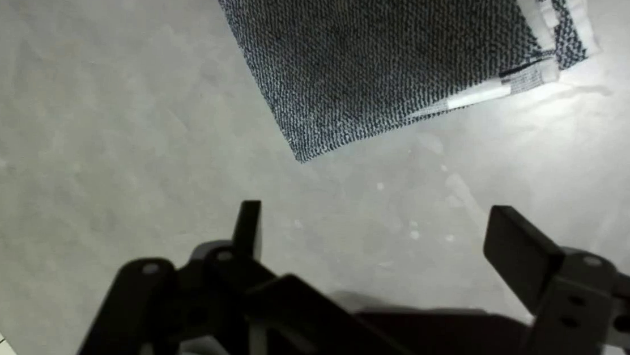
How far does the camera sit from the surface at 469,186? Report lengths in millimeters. 337 mm.
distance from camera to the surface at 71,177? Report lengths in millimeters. 495 mm.
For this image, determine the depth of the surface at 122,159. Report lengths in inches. 17.9 in.
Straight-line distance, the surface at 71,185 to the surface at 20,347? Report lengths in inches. 16.9 in.
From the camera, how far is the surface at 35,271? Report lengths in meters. 0.606 m.
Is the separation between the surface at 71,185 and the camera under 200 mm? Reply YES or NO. NO.
